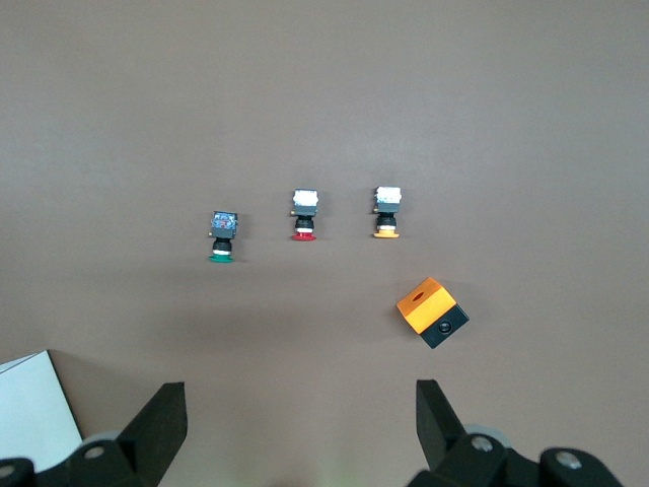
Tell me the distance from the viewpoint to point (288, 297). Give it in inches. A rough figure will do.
Approx. 25 in
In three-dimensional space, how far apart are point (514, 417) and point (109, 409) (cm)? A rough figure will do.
Approx. 69 cm
